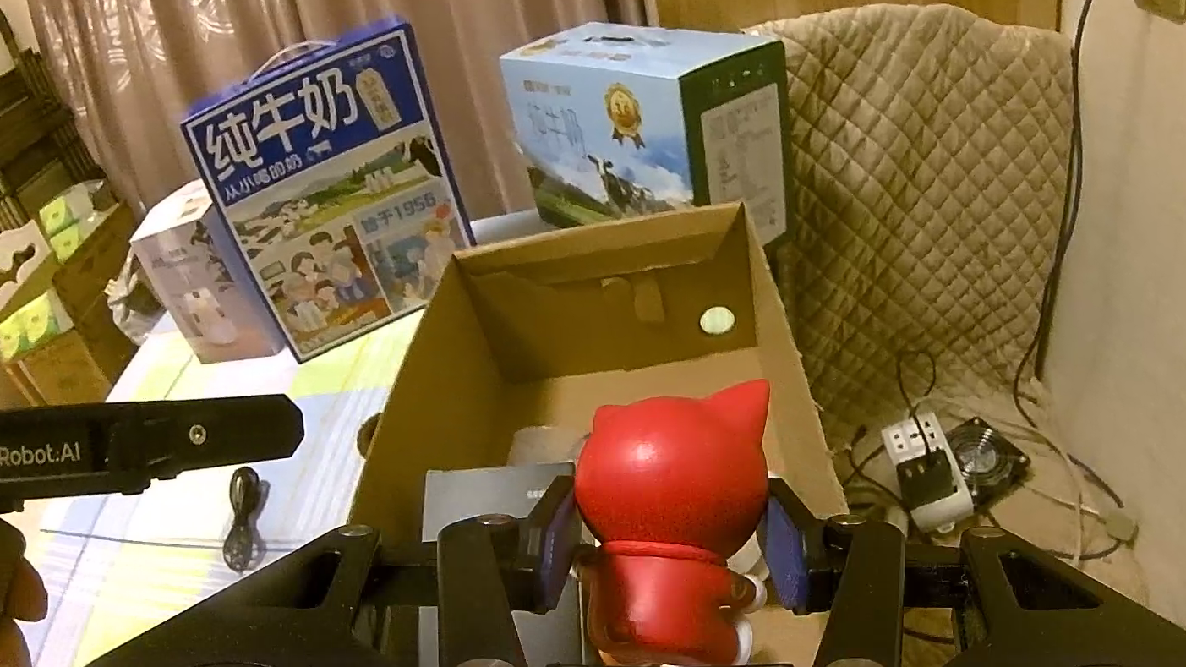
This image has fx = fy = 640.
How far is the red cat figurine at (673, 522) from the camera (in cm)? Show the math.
Real size ≈ 3.5 cm
Opposite edges: (586, 522), (757, 522)
Size in pixels = 757 − 586 = 171 px
Depth = focal length × real size / size in pixels = 640 × 3.5 / 171 = 13.1 cm
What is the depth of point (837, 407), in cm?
80.0
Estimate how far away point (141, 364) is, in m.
0.621
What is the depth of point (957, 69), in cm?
60.2
